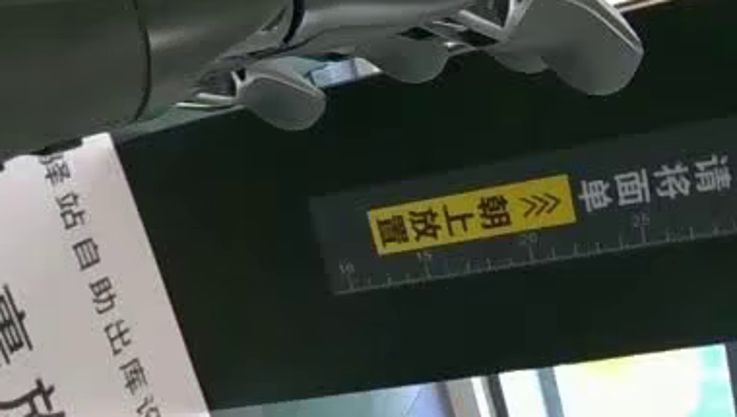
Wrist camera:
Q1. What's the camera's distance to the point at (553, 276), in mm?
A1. 376 millimetres

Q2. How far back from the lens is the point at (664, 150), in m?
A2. 0.346 metres

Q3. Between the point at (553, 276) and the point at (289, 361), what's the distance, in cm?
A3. 14.6 centimetres

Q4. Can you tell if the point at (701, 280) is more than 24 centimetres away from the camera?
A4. Yes

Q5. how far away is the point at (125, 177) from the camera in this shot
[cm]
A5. 44.0 centimetres

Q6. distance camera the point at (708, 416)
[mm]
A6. 2949 millimetres

